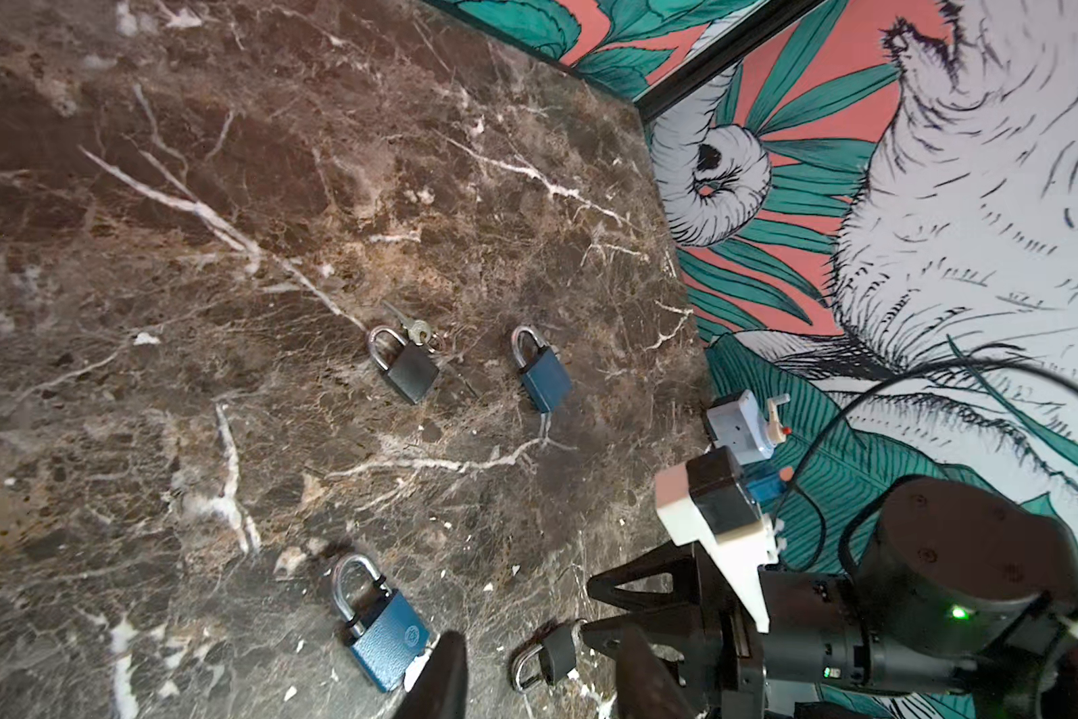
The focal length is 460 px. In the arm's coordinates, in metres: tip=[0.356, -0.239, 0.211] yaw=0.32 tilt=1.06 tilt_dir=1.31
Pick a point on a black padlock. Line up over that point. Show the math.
Black padlock: pixel (411, 373)
Spot straight below the gripper: (250, 609)
Gap right in the picture ≈ 0.067 m
Gap up in the picture ≈ 0.130 m
Picture right, in the arm's axes = (cos(yaw), sin(yaw)) = (cos(0.32), sin(0.32)) = (0.949, 0.315)
Picture up, in the arm's axes = (-sin(yaw), cos(yaw)) = (-0.315, 0.949)
Move = gap right × picture right + gap up × picture up = 0.067 × (0.949, 0.315) + 0.130 × (-0.315, 0.949) = (0.023, 0.144) m
Goal = tip + move = (0.356, -0.239) + (0.023, 0.144) = (0.379, -0.095) m
Distance to move = √(0.023² + 0.144²) = 0.146 m
Already lined up (within 0.02 m)? 0.146 ≥ 0.02, so no
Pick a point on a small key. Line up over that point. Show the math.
Small key: pixel (420, 331)
Spot straight below the gripper: (250, 609)
Gap right in the picture ≈ 0.076 m
Gap up in the picture ≈ 0.166 m
Picture right, in the arm's axes = (cos(yaw), sin(yaw)) = (cos(0.32), sin(0.32)) = (0.949, 0.315)
Picture up, in the arm's axes = (-sin(yaw), cos(yaw)) = (-0.315, 0.949)
Move = gap right × picture right + gap up × picture up = 0.076 × (0.949, 0.315) + 0.166 × (-0.315, 0.949) = (0.020, 0.181) m
Goal = tip + move = (0.356, -0.239) + (0.020, 0.181) = (0.376, -0.058) m
Distance to move = √(0.020² + 0.181²) = 0.182 m
Already lined up (within 0.02 m)? 0.182 ≥ 0.02, so no
